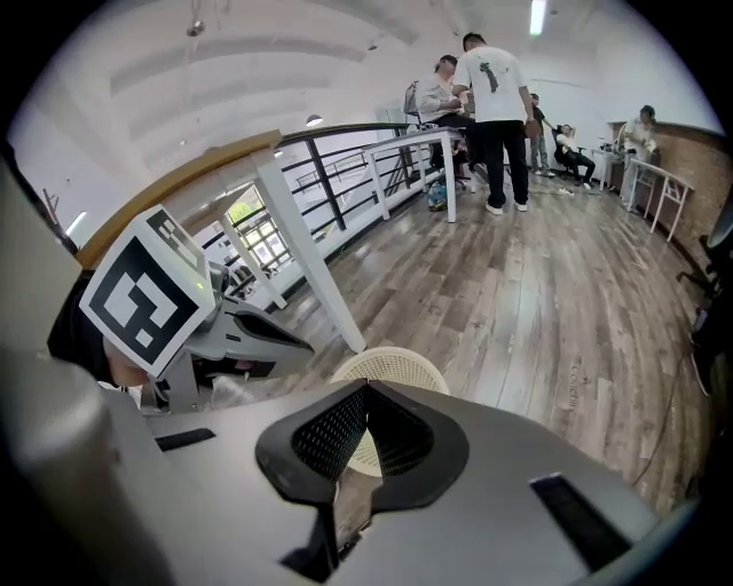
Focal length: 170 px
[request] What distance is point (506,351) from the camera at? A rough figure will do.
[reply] 21 inches.
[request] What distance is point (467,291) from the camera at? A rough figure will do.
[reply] 31 inches.
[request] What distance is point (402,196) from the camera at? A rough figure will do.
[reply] 80 inches.
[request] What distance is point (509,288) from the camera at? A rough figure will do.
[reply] 28 inches.
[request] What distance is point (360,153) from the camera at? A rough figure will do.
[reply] 56 inches.
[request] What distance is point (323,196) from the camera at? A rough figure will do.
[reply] 53 inches.
